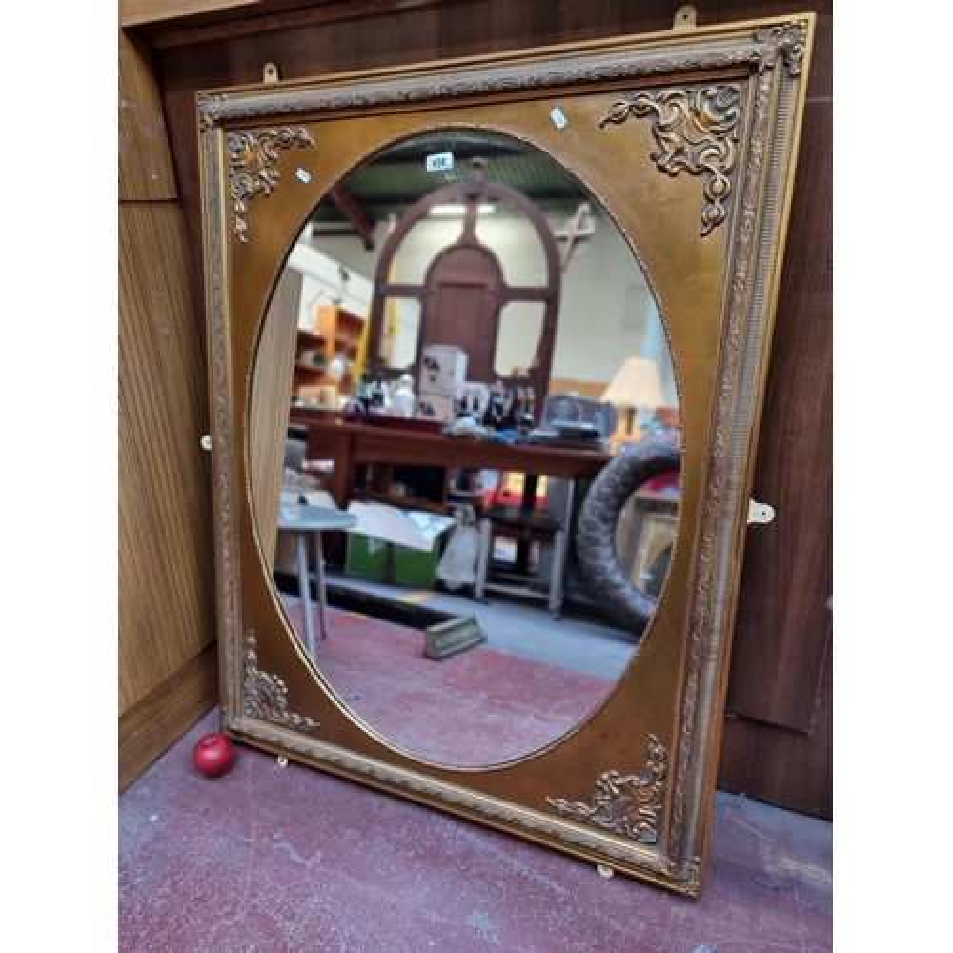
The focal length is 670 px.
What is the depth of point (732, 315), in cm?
76.8
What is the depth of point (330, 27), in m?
0.91
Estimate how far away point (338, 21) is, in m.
0.90
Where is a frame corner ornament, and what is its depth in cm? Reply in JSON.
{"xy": [690, 136], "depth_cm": 76.7}
